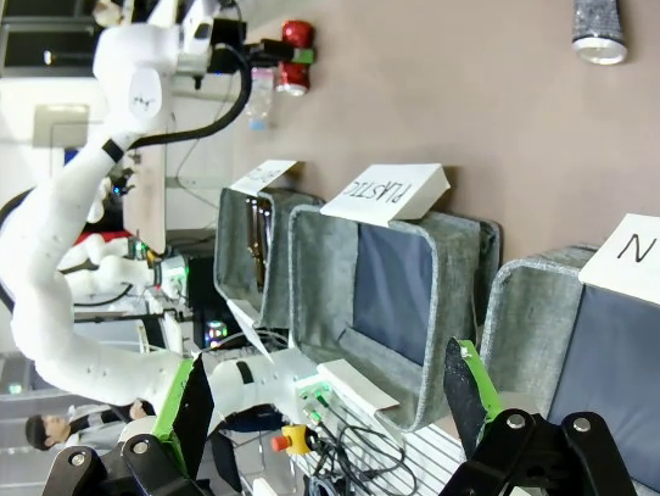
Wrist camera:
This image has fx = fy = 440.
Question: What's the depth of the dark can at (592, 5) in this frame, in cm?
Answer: 28.6 cm.

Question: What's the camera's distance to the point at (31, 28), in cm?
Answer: That's 413.3 cm.

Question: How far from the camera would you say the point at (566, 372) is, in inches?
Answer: Roughly 14.6 in from the viewpoint.

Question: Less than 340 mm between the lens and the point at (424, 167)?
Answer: no

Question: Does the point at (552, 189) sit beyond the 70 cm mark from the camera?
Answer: no

